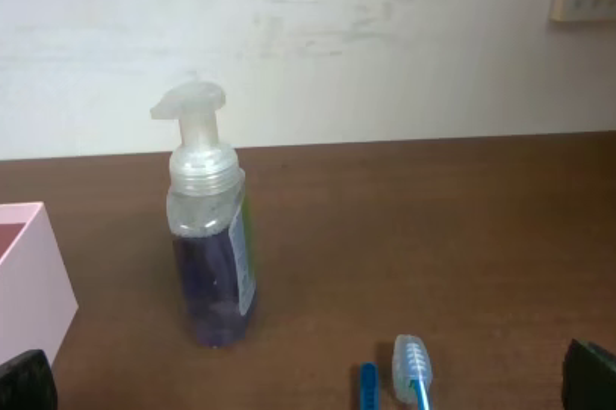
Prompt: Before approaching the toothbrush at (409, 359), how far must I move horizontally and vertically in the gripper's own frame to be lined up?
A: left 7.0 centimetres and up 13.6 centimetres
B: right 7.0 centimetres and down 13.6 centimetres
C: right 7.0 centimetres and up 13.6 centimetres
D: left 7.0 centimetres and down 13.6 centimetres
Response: B

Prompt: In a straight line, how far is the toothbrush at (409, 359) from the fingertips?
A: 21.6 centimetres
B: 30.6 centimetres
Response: A

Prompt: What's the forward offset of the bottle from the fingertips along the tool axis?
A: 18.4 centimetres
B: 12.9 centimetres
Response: A

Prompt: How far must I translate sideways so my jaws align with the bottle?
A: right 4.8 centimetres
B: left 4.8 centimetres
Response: B

